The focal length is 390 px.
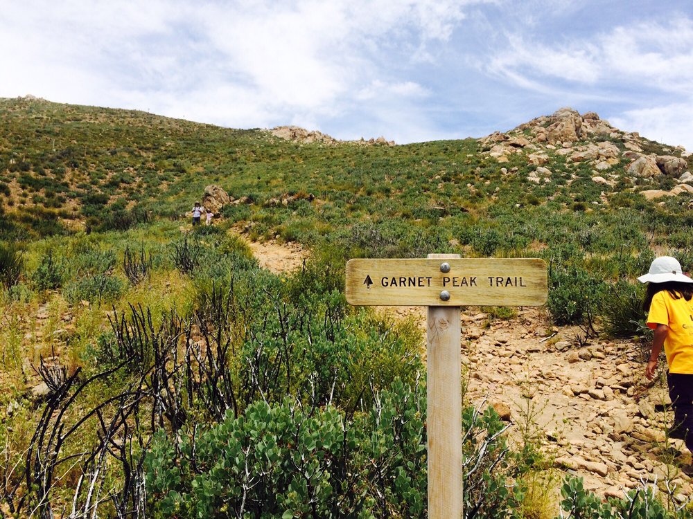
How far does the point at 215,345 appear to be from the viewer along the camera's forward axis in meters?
4.38

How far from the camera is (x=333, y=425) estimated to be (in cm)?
225

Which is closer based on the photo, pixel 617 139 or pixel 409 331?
pixel 409 331

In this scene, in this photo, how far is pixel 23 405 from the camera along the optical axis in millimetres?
3154

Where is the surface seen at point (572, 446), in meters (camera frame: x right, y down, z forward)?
(2.00, 1.66, 3.45)

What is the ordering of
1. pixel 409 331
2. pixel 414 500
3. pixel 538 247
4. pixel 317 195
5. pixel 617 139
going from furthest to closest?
pixel 617 139 > pixel 317 195 > pixel 538 247 > pixel 409 331 > pixel 414 500

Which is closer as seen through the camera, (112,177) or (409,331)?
(409,331)

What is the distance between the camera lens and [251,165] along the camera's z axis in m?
30.6

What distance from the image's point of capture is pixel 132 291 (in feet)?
19.6

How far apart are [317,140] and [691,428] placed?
2015 inches

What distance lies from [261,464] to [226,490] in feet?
0.73

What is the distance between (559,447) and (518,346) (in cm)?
198

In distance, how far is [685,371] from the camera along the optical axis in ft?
10.6

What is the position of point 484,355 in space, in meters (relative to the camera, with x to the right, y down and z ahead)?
(1.82, 1.26, 5.12)

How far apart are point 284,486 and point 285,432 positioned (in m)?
0.29

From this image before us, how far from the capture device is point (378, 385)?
139 inches

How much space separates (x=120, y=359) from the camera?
12.5 ft

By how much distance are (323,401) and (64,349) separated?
9.85ft

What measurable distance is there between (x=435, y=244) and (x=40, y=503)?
8.95 m

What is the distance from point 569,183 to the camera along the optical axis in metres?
20.3

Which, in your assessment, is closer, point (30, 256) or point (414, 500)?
point (414, 500)

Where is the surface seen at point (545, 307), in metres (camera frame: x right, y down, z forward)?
(3.09, 0.75, 6.06)

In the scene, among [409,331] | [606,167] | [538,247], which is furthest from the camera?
[606,167]
